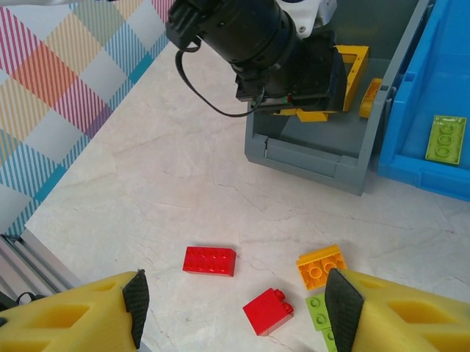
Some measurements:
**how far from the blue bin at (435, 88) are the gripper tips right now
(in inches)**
~16.5 inches

